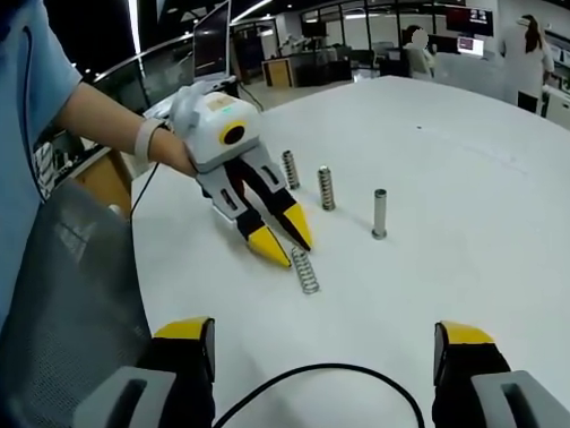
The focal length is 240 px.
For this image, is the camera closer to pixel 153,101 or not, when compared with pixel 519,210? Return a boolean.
false

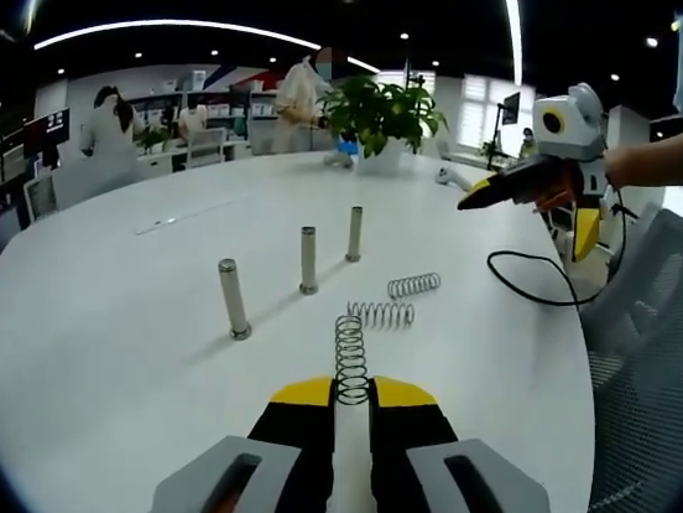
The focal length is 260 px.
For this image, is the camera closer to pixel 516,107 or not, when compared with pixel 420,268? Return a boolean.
false

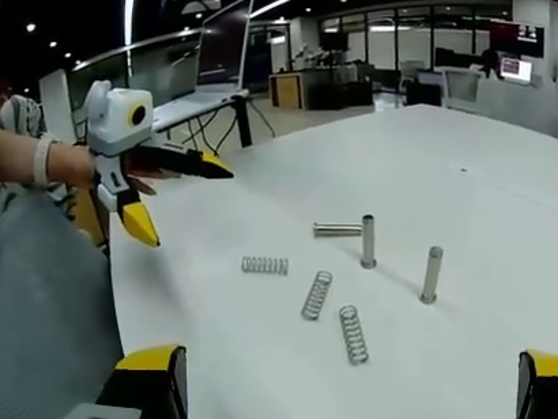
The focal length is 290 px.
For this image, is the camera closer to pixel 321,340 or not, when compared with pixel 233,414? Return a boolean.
false

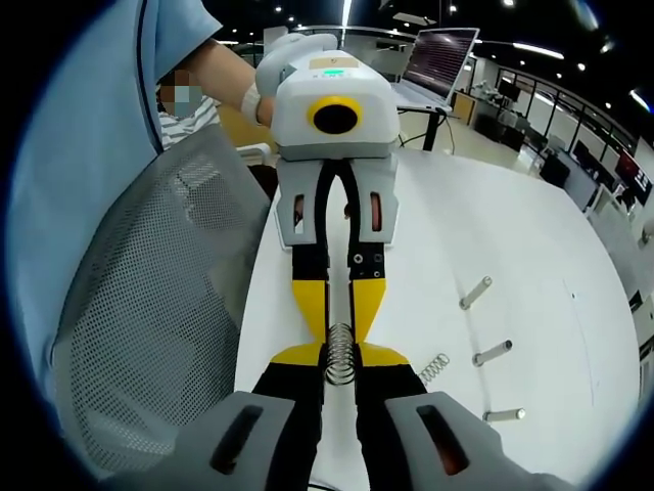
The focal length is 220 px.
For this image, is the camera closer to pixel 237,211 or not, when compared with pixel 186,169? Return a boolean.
false

